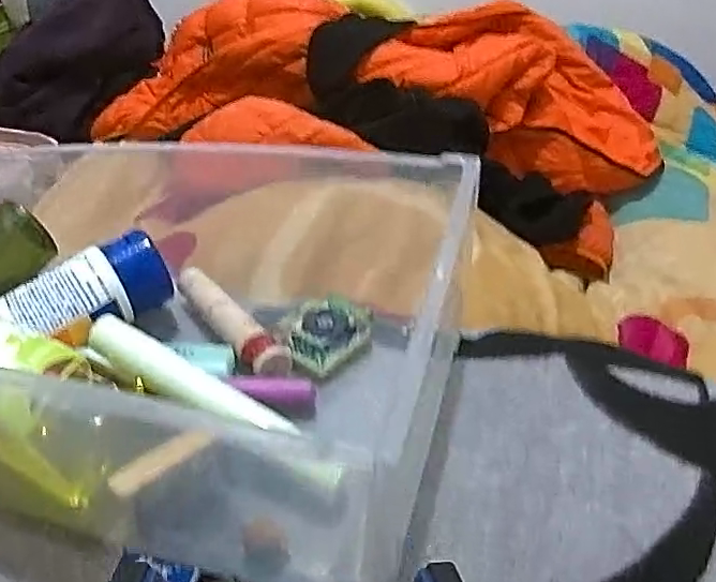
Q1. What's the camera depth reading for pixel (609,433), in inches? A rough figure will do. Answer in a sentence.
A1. Along the camera's viewing axis, pixel (609,433) is 9 inches out.

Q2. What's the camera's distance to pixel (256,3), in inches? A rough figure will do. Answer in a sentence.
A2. In this image, the depth of pixel (256,3) is roughly 32 inches.

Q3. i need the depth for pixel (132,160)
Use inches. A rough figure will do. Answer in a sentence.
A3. The estimated depth of pixel (132,160) from the camera is 11 inches.

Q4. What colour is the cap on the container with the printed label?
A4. The cap is blue.

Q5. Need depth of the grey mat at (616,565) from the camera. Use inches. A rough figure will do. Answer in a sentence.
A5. The distance from the camera to the grey mat at (616,565) is 7 inches.

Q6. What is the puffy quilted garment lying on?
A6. A colourful patterned fabric

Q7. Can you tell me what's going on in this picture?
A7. A clear plastic bin holding assorted small items sits in front of a colourful patterned fabric with clothing lying on it.

